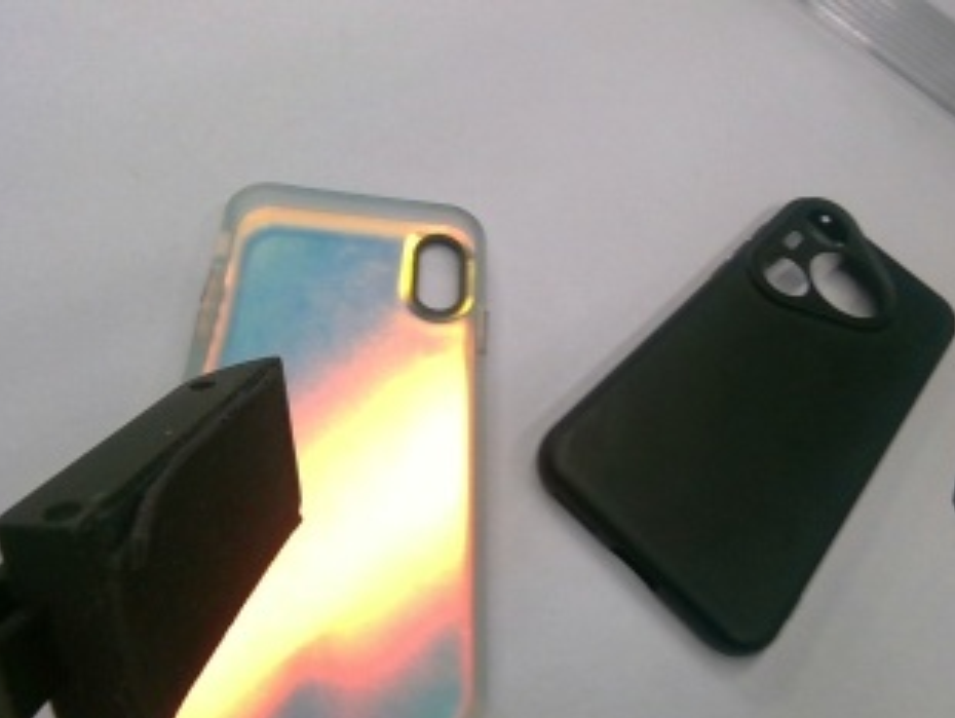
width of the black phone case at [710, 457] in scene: 7.5 centimeters.
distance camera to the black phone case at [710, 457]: 18.6 centimeters.
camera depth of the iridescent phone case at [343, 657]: 14.7 centimeters.
